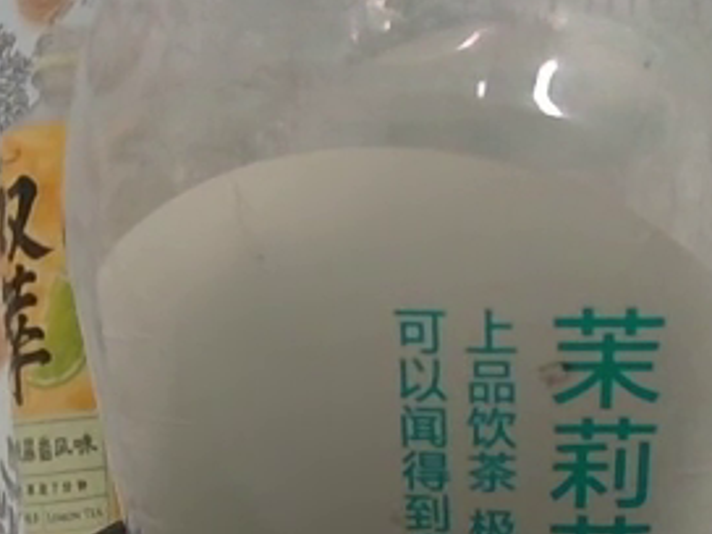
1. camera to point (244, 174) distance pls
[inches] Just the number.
2.6
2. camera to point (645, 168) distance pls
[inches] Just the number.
2.4
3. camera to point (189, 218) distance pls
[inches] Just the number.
2.7
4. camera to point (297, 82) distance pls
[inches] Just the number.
2.6
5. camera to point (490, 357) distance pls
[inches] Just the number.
2.6
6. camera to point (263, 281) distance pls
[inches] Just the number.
2.6
